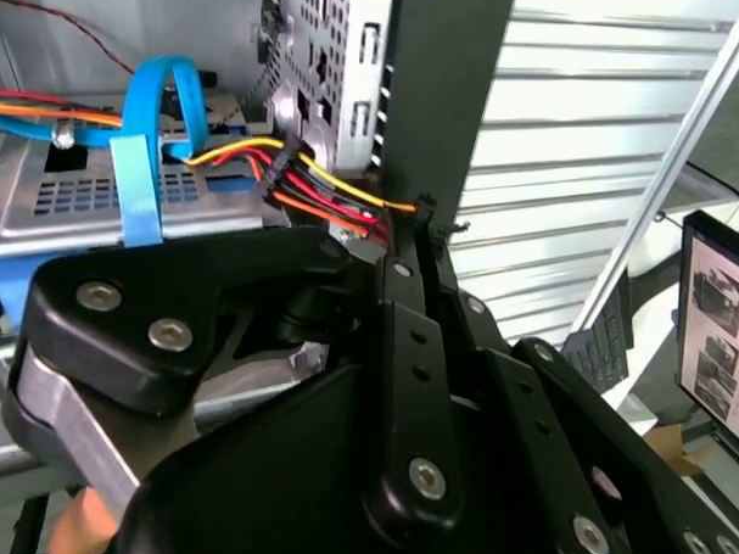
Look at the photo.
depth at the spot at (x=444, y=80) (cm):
14.5
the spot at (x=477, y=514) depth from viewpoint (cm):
7.3
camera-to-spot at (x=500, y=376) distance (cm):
9.5
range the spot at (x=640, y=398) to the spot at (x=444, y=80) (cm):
344.9
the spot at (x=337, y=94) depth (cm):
15.2
